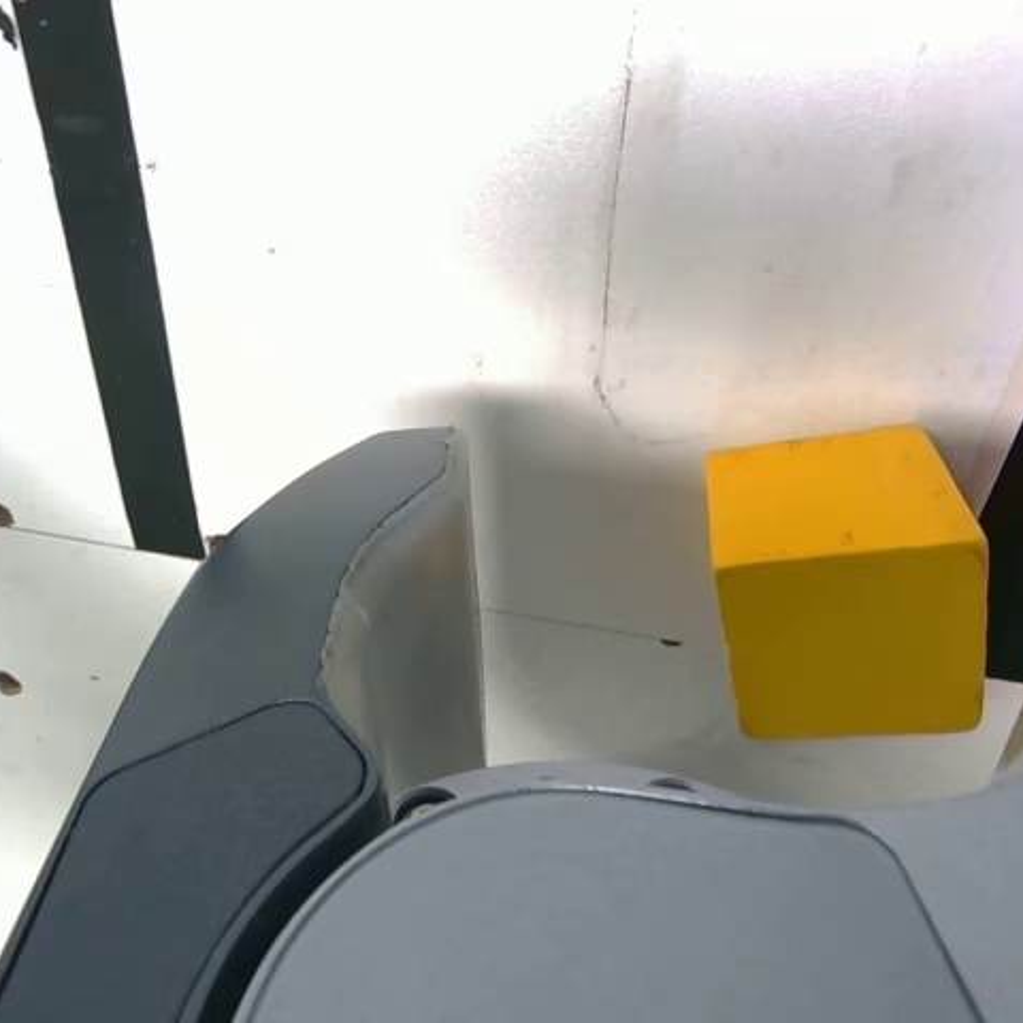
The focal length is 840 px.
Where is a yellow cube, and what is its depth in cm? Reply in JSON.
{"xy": [847, 578], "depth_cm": 13.2}
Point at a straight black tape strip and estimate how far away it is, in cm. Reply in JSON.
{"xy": [103, 278], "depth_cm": 17.5}
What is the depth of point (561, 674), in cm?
20.7
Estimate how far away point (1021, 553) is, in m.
0.17
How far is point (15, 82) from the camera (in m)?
0.16
